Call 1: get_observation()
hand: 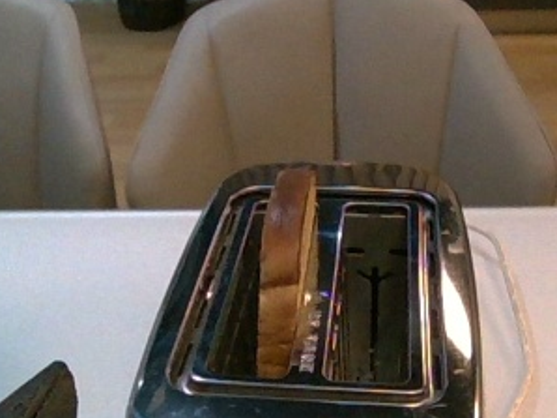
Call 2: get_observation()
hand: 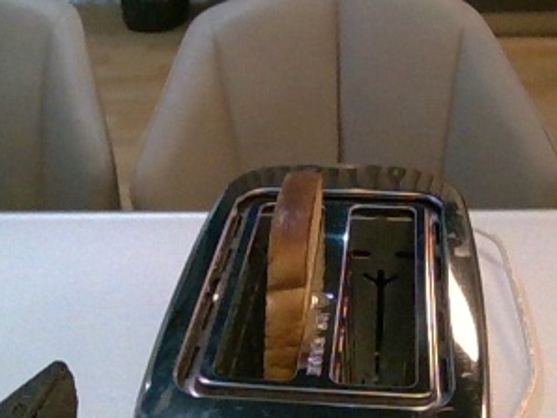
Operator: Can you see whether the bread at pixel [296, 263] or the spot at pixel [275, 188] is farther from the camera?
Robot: The spot at pixel [275, 188], I'd say.
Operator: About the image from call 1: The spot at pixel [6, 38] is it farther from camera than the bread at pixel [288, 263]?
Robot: Yes.
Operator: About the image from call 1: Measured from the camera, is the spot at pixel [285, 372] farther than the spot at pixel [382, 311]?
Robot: No.
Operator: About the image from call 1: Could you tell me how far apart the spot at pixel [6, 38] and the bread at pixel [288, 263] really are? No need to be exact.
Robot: 74 cm
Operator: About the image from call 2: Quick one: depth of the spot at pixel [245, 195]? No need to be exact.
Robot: 45 cm or so.
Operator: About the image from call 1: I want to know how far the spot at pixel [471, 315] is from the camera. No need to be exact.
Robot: It's roughly 35 cm from the lens.
